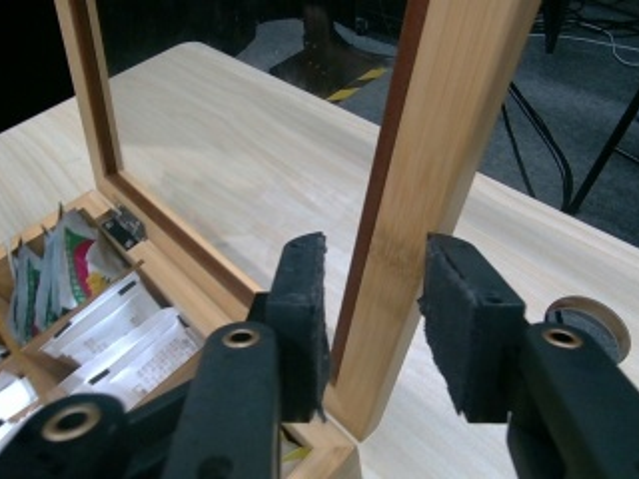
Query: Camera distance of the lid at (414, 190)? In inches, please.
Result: ~4.1 in.
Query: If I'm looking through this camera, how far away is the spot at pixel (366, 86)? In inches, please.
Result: ~4.6 in.
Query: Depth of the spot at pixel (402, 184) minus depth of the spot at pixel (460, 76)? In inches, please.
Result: ~0.8 in.
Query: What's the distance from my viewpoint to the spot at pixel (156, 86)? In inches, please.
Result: ~8.0 in.
